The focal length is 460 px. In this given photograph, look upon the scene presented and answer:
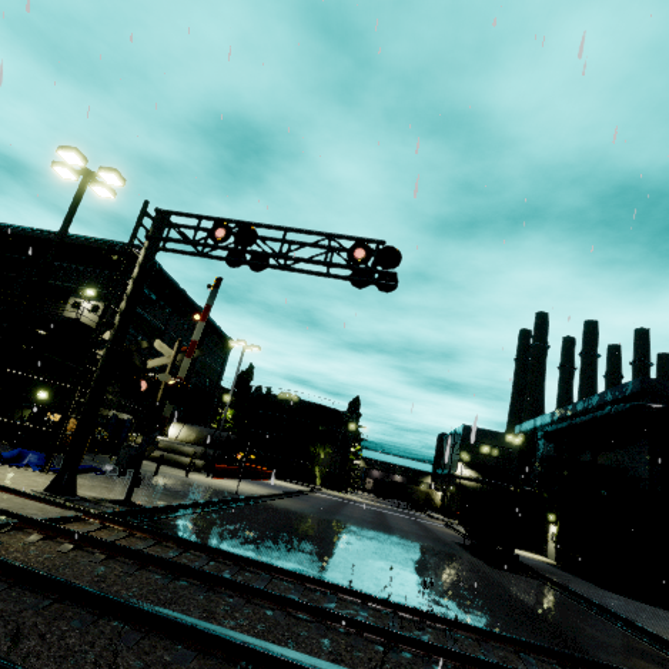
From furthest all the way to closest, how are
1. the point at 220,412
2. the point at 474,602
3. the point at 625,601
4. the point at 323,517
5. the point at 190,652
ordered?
the point at 220,412, the point at 323,517, the point at 625,601, the point at 474,602, the point at 190,652

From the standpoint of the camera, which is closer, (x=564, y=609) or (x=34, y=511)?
(x=34, y=511)

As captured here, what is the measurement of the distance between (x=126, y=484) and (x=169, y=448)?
772 inches

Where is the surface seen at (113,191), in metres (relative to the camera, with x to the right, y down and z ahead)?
(-7.91, -5.08, 15.69)

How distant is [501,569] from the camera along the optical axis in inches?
920

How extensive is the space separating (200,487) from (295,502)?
416 inches

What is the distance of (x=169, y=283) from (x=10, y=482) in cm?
2543

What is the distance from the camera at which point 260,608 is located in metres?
7.71

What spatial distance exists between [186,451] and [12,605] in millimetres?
32455

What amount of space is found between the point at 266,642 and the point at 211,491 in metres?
17.7

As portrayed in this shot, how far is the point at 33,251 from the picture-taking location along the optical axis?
1331 inches

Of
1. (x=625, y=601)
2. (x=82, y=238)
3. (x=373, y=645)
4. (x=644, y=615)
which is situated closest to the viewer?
(x=373, y=645)

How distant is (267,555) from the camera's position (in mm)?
12613

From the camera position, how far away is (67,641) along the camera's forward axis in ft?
16.1

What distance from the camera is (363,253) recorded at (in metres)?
12.6

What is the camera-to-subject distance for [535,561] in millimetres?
30474

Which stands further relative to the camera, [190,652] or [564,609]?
[564,609]

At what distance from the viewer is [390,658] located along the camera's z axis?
709cm

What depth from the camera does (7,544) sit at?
7695mm

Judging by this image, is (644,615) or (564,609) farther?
(644,615)

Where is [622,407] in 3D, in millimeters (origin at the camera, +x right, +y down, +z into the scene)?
(15152, 3844, 25305)

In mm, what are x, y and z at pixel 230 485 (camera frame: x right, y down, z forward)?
(-6946, 9929, 29774)

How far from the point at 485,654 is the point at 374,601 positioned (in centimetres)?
219
